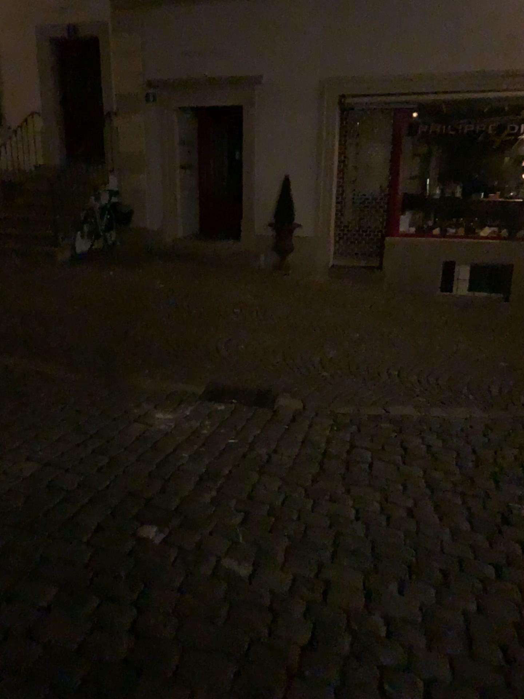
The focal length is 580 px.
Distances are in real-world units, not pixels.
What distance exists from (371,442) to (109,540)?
185 cm

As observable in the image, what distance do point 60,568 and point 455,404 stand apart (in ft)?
10.8

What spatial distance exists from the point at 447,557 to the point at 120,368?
291 centimetres

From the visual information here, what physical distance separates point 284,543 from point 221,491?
20.2 inches

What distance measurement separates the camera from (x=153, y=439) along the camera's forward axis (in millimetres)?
3357

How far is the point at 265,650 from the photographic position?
1.84m

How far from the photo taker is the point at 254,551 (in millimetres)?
2357

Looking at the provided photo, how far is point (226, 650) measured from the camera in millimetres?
1822

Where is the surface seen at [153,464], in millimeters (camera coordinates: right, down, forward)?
(-567, 641, 3051)

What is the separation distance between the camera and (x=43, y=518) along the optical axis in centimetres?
242

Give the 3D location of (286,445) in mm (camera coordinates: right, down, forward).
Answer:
(154, 621, 3500)

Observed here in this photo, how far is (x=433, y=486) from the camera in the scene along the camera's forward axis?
3.10 meters

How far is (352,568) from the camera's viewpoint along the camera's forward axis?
2305mm

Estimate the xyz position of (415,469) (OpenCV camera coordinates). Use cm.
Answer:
(87, 72, 328)

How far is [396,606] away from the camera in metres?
2.10

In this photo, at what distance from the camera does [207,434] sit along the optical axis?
11.6 ft

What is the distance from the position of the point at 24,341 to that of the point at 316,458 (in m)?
2.95

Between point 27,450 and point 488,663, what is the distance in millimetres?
2322
